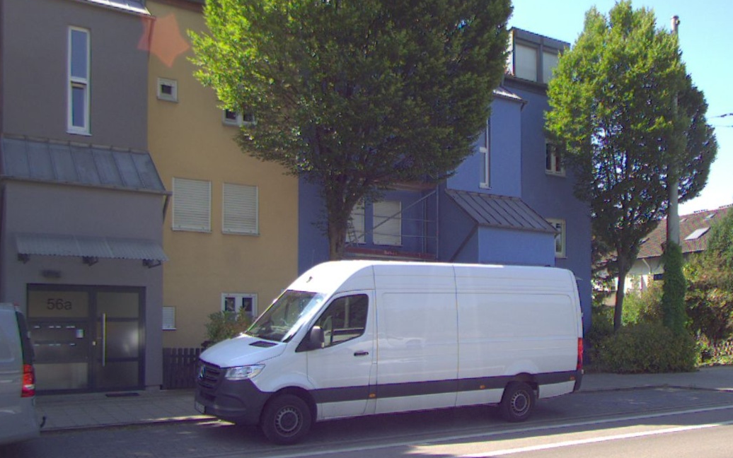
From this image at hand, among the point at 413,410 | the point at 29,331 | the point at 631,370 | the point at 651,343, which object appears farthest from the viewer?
the point at 651,343

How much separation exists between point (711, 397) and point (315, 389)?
9.20 metres

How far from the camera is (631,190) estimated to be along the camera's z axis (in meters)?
21.2

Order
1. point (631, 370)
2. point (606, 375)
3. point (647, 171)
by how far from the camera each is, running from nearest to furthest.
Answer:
point (606, 375) → point (631, 370) → point (647, 171)

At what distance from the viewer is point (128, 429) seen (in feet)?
33.1

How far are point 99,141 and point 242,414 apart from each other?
862 centimetres

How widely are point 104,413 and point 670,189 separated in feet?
58.8

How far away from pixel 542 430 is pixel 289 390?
369 centimetres

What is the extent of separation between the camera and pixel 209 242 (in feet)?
58.5

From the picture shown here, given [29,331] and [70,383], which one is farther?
[70,383]

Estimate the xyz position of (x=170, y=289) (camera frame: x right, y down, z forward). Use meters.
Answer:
(-4.79, 1.44, 17.24)

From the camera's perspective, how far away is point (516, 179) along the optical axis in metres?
21.8

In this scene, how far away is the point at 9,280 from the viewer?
13606mm

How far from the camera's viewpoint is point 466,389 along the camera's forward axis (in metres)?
11.3

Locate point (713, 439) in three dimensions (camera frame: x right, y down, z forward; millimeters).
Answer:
(4313, 2499, 8276)

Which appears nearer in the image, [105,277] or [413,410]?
[413,410]

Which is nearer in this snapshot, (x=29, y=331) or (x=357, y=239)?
(x=29, y=331)

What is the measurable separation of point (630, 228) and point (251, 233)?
473 inches

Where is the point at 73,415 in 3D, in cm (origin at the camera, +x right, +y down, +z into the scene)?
(-452, 277, 1070)

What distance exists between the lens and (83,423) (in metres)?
10.2

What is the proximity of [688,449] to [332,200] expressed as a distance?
10.6m

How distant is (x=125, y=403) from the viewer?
1197 centimetres

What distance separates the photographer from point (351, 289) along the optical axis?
10422 mm
